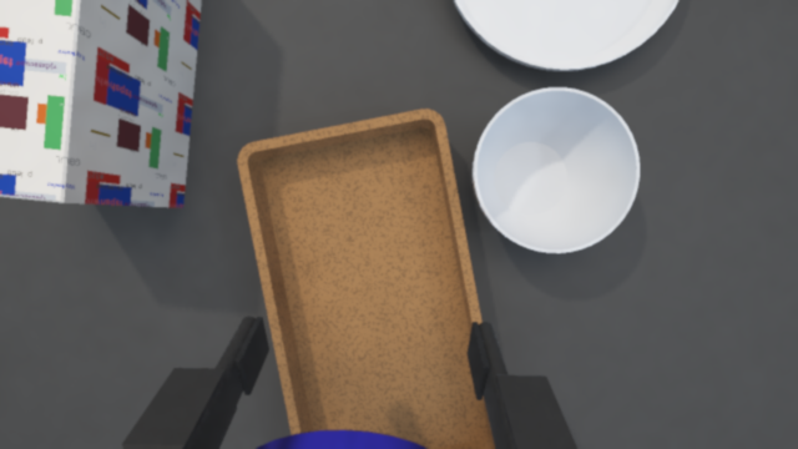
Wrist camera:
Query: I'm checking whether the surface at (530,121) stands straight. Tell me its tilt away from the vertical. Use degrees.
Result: 35
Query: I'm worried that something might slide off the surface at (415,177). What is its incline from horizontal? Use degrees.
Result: 0
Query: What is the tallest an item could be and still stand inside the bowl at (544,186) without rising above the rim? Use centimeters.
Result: 4
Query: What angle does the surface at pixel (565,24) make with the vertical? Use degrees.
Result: 90
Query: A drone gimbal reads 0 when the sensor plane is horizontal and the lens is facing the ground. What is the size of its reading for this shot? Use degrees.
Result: 1
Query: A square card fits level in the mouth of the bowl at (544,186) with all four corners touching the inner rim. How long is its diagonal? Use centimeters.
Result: 8
